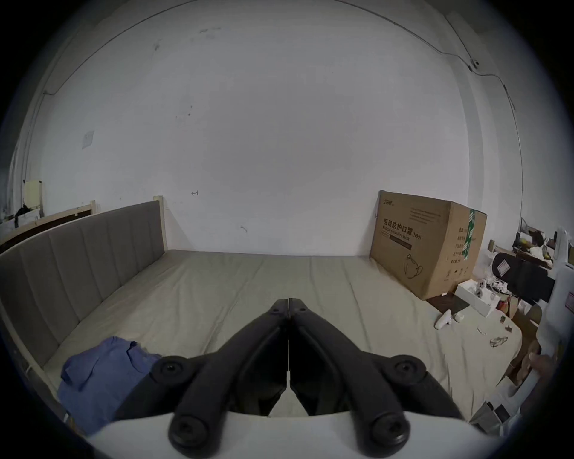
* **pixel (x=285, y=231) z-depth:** 1.095m.
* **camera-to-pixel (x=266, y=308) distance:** 0.592m.
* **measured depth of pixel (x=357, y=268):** 0.963m.
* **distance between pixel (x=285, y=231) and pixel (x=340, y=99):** 0.980m.
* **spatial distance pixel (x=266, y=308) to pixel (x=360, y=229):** 0.861m.
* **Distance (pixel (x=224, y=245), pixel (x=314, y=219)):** 0.616m.
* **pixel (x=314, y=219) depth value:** 1.090m.
